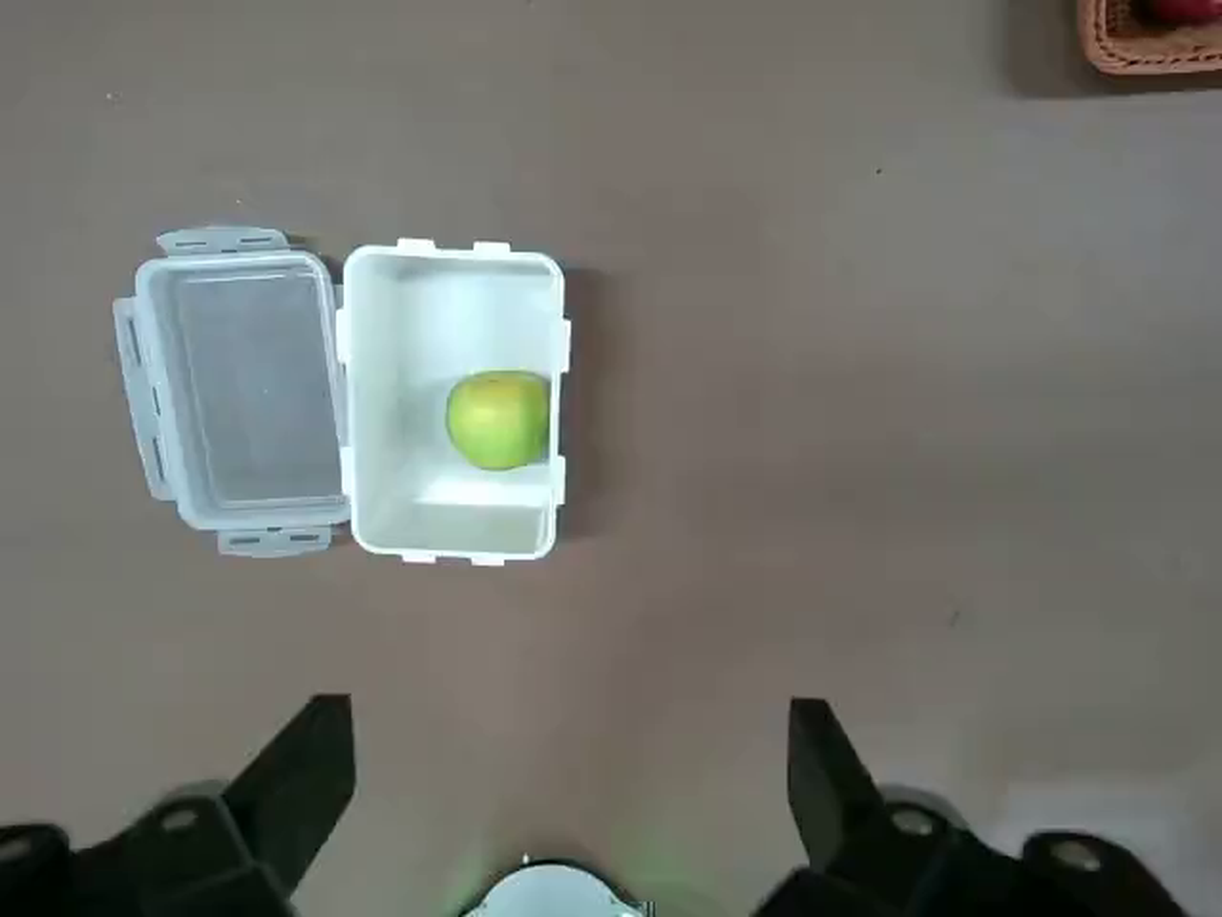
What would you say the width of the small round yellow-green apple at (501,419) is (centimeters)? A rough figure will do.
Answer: 7
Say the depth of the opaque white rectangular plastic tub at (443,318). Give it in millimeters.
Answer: 606
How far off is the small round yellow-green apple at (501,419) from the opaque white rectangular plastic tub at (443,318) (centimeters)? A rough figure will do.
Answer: 14
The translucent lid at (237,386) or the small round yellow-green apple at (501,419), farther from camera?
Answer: translucent lid
